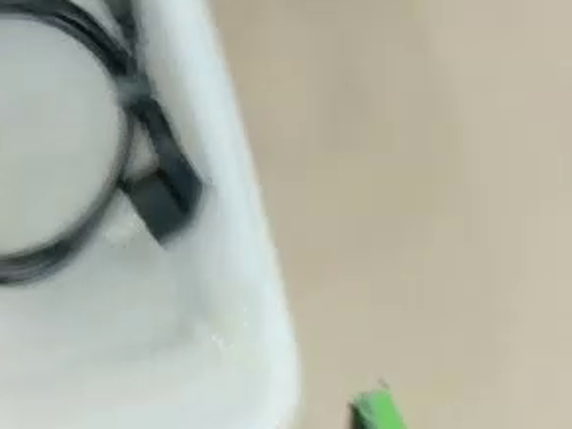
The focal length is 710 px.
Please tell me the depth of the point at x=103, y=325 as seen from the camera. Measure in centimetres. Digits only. 37.1
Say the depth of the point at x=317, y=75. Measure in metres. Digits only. 0.382
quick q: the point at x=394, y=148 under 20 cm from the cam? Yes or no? no
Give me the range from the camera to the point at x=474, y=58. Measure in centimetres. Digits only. 39.2
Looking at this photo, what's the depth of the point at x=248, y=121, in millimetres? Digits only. 380
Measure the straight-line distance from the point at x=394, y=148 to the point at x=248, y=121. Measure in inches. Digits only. 3.2
